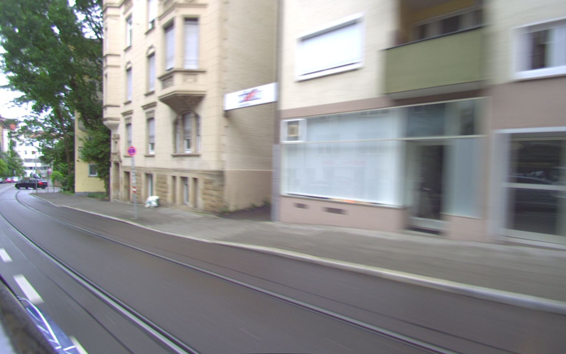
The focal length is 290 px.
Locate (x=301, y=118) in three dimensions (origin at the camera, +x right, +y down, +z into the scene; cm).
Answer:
(73, -176, 925)

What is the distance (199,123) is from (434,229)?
10.6 metres

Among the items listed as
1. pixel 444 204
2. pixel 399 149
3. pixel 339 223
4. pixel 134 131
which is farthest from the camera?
pixel 134 131

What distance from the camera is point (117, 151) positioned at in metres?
22.1

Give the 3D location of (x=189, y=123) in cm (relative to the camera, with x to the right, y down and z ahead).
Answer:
(-433, -250, 1436)

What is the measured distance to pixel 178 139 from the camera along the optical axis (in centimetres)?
1513

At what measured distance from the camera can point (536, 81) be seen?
18.5 feet

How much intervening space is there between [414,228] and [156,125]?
1448cm

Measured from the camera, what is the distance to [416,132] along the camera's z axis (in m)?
7.15

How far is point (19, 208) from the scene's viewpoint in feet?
63.1

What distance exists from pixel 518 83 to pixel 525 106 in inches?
18.6

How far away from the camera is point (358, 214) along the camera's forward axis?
26.5ft

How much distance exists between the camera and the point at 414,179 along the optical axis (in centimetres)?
793

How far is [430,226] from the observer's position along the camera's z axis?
7.67 metres

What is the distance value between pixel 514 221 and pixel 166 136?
49.0ft

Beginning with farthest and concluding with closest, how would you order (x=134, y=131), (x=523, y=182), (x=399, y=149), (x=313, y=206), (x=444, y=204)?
(x=134, y=131) > (x=444, y=204) > (x=313, y=206) > (x=399, y=149) > (x=523, y=182)

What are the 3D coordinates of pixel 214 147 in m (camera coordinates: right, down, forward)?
(-2.72, -1.17, 12.44)

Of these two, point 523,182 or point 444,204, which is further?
point 444,204

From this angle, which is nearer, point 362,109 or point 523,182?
point 523,182

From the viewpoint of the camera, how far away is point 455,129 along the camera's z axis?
6641mm

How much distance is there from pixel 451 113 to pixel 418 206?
243 cm

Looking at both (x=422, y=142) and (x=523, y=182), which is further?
(x=422, y=142)

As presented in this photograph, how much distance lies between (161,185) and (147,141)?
3584 mm
